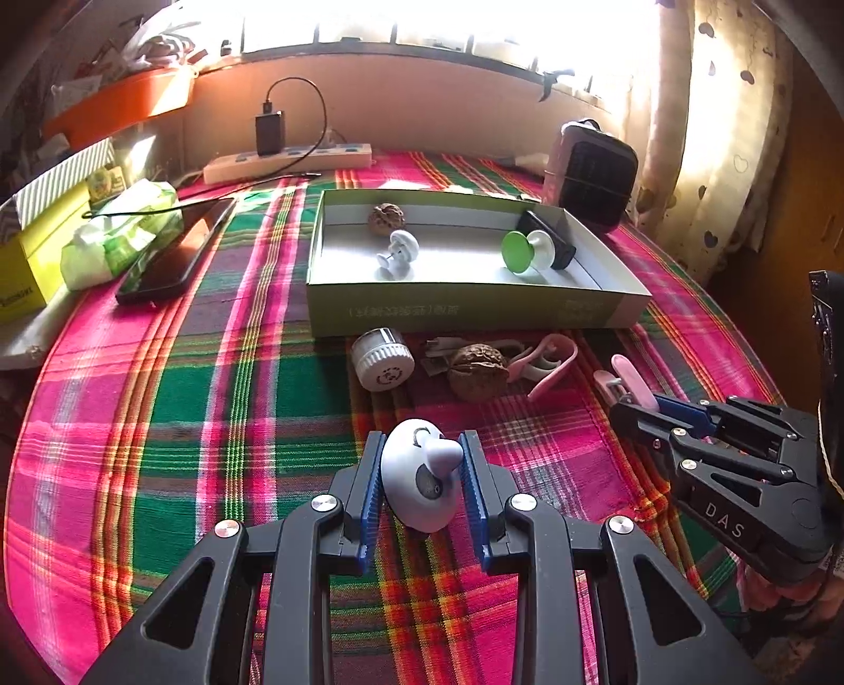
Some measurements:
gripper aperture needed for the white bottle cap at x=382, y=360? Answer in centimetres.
~2.5 cm
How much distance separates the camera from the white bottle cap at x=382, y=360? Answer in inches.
~5.5 in
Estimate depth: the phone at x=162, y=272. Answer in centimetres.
~18.7 cm
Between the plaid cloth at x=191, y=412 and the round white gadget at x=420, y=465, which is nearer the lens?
The round white gadget
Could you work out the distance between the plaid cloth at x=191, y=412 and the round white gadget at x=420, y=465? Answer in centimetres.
~12.0 cm
